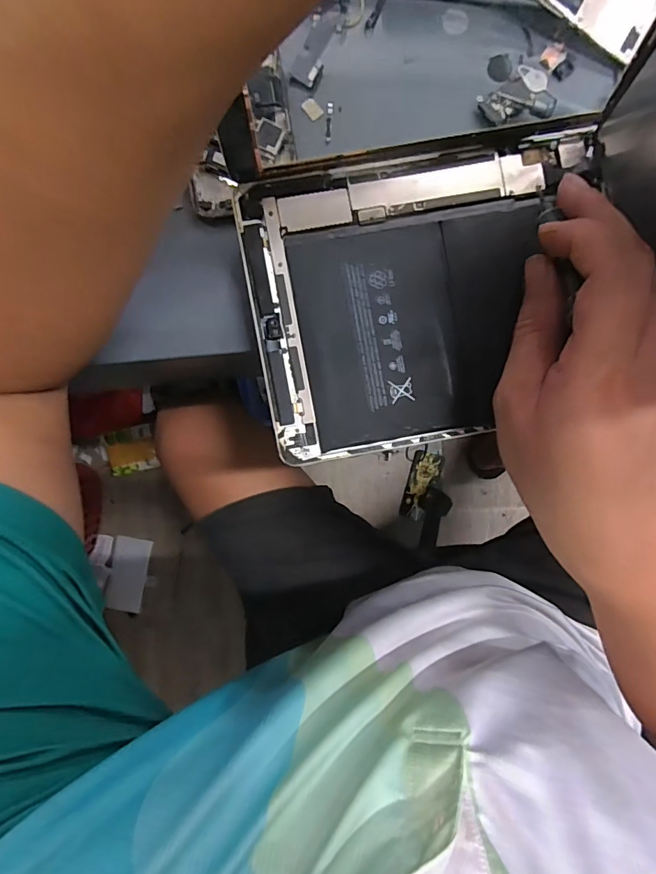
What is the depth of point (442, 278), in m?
0.252
